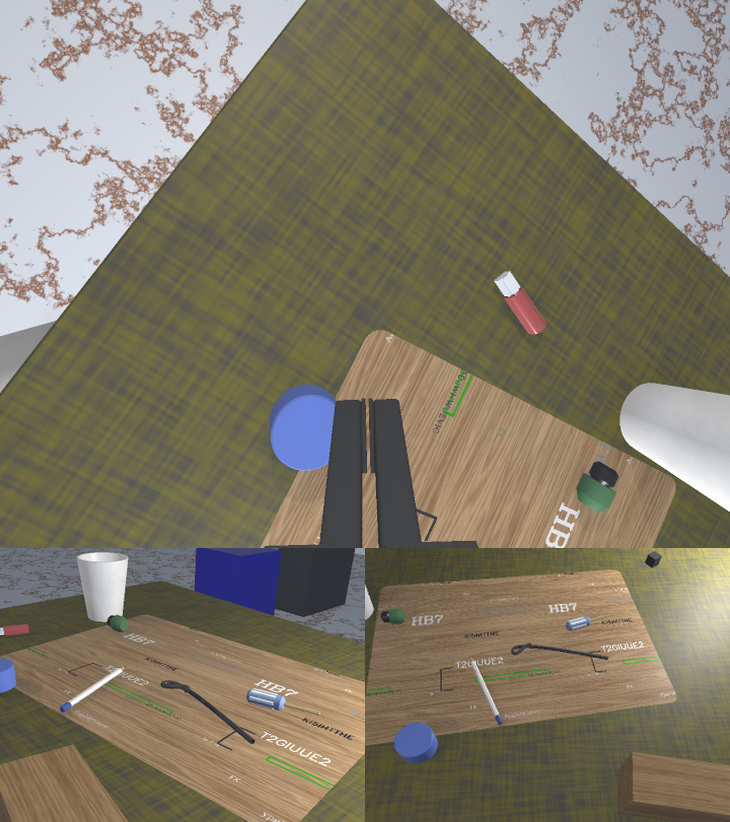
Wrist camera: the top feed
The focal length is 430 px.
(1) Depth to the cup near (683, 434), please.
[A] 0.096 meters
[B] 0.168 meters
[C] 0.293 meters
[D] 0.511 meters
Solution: C
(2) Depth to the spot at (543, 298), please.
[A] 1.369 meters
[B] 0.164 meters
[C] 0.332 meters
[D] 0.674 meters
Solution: C
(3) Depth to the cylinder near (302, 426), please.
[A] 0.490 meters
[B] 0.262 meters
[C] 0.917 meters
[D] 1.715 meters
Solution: B
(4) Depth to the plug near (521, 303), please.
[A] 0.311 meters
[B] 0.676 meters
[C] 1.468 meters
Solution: A
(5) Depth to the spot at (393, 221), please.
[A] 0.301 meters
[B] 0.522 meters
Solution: A
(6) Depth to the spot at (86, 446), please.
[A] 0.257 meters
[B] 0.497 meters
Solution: A
